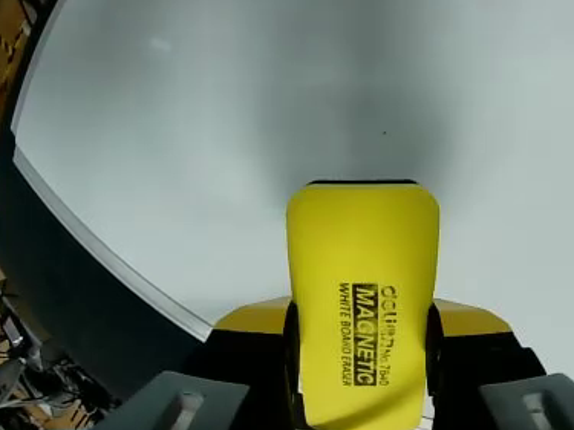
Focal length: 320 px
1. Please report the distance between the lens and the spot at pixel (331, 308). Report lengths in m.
0.102 m
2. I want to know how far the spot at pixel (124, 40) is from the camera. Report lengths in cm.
18.3 cm
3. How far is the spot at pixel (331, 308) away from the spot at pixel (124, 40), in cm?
21.3 cm
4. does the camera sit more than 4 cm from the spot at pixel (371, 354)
Yes
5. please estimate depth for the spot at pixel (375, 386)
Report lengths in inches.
4.0 in
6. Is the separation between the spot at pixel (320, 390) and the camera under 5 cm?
No
